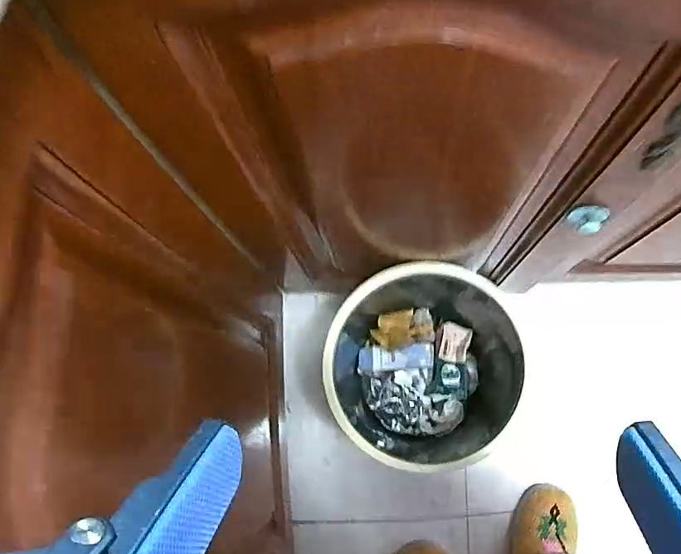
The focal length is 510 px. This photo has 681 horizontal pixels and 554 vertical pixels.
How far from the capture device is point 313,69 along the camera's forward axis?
247 mm

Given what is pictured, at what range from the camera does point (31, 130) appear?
0.19 m

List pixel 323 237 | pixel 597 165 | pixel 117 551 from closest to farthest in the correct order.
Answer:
1. pixel 117 551
2. pixel 597 165
3. pixel 323 237

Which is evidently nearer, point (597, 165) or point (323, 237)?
point (597, 165)

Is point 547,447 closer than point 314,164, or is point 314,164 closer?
point 314,164

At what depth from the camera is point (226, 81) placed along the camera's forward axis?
25.6 centimetres

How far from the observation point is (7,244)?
17.9 centimetres

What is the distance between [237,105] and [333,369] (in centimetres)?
35.3

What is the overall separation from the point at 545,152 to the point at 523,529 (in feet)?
2.01

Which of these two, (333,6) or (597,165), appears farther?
(597,165)

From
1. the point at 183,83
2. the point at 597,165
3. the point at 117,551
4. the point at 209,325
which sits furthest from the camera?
the point at 209,325

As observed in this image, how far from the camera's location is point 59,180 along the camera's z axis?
221 millimetres

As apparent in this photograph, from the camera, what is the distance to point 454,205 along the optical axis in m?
0.43

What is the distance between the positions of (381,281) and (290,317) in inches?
9.79

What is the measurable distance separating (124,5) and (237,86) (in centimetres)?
8.8

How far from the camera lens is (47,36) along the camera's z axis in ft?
0.63

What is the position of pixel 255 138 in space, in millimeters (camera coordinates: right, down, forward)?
(-57, -90, 325)

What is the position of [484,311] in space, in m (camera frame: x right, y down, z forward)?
(0.181, 0.043, 0.629)

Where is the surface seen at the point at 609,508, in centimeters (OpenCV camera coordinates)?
(43.4, 38.8, 70.3)

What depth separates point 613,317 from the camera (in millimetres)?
765

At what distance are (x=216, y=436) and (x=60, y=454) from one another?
152 millimetres

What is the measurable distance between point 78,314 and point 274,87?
15.7 cm

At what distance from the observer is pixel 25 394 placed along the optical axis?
187 millimetres
